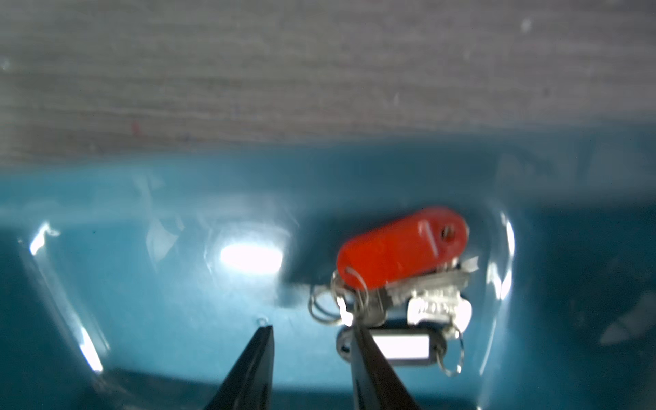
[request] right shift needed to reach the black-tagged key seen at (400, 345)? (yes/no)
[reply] Yes.
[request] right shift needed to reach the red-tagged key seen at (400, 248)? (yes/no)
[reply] Yes.
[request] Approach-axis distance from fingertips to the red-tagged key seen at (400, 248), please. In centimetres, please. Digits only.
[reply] 0.8
